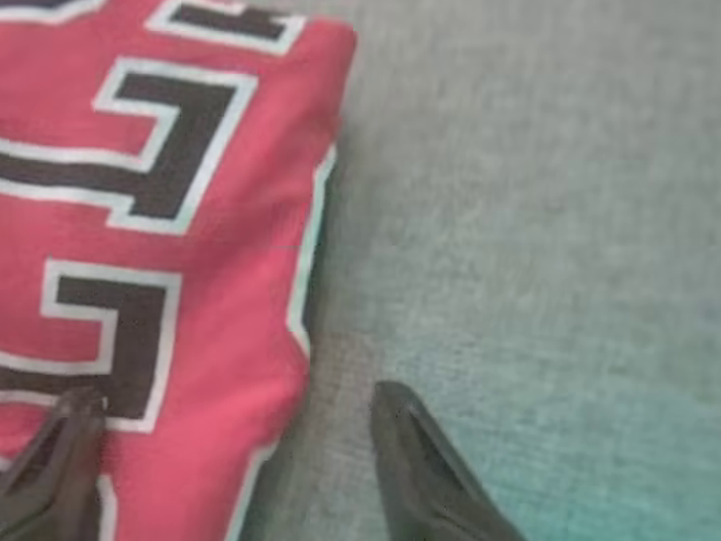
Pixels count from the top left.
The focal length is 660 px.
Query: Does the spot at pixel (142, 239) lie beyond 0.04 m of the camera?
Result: Yes.
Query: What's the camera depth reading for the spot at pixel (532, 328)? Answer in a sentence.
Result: The spot at pixel (532, 328) has a depth from the camera of 0.108 m.
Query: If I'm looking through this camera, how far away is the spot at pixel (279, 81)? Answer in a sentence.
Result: The distance between the lens and the spot at pixel (279, 81) is 0.105 m.
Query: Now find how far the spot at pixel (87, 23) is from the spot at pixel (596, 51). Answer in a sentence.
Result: The spot at pixel (596, 51) and the spot at pixel (87, 23) sit about 0.091 m from each other.
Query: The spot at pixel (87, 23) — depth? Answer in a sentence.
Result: From the lens, the spot at pixel (87, 23) is about 0.100 m away.
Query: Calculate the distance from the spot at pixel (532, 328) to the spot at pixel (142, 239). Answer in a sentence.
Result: Taking depth into account, the spot at pixel (532, 328) and the spot at pixel (142, 239) are 0.060 m apart.
